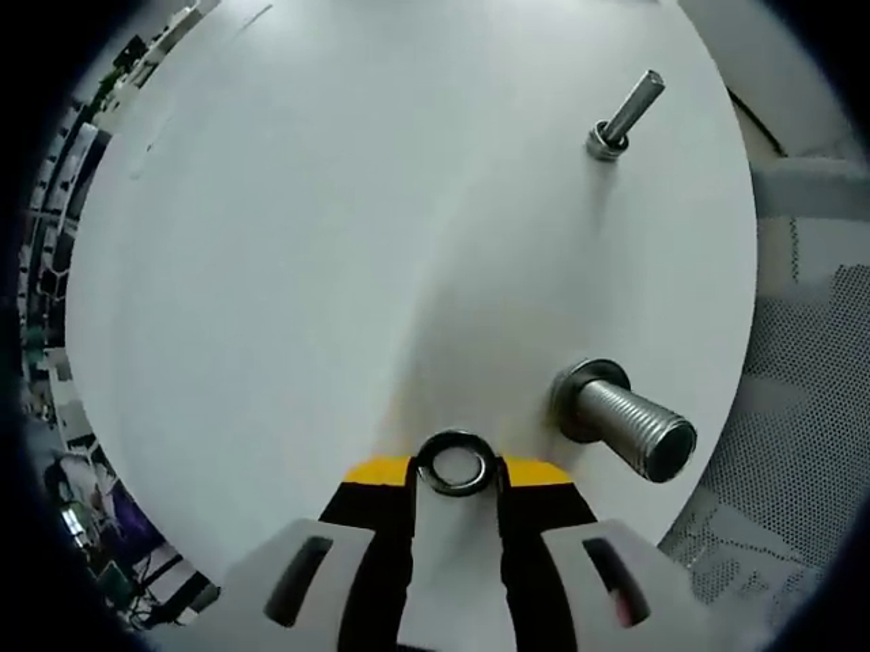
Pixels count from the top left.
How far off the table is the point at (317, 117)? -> ~0.0cm
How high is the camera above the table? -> ~12.2cm
